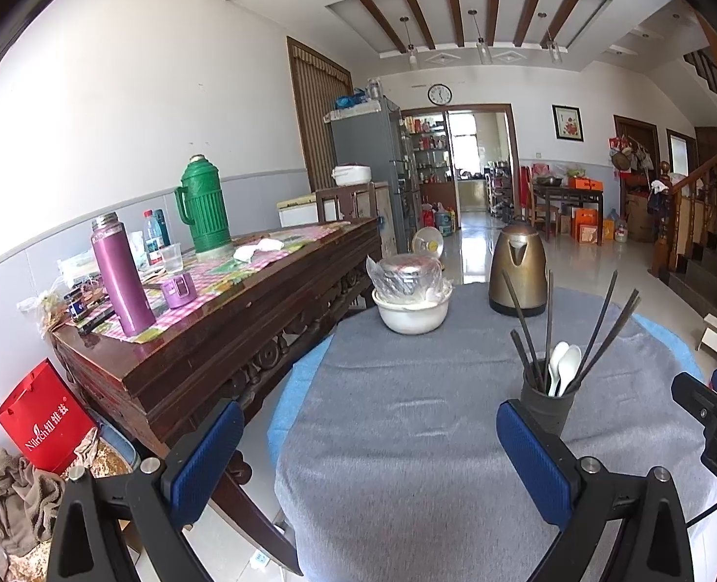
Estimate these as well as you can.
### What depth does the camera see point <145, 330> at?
About 39.2 cm from the camera.

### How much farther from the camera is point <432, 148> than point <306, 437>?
Roughly 389.5 cm.

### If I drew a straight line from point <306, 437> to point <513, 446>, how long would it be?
I get 38.7 cm.

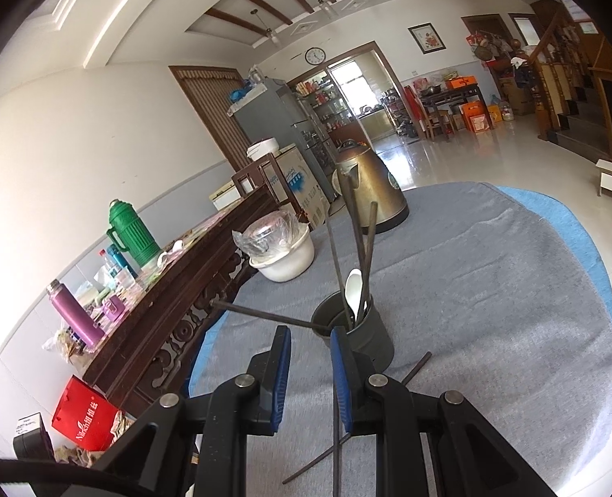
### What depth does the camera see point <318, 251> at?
About 70.3 cm from the camera.

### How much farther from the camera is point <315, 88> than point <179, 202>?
Roughly 214.6 cm.

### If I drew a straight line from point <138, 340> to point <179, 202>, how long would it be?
I get 165.1 cm.

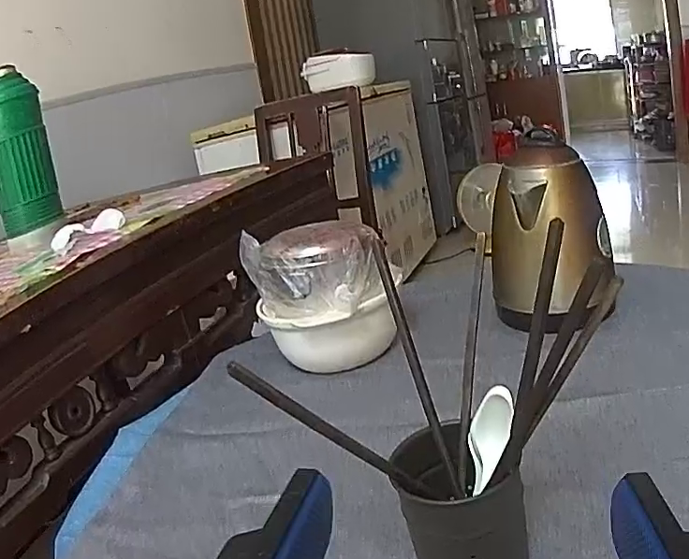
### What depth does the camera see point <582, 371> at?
About 55.8 cm from the camera.

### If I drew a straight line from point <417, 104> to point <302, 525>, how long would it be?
I get 306.1 cm.

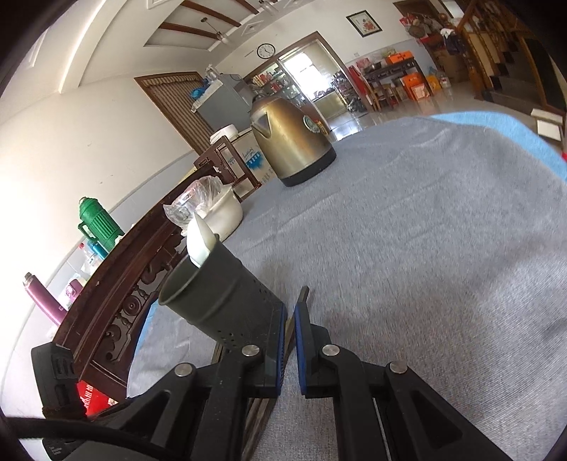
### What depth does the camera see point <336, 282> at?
About 20.4 cm from the camera.

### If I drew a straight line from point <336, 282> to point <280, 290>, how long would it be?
I get 7.2 cm.

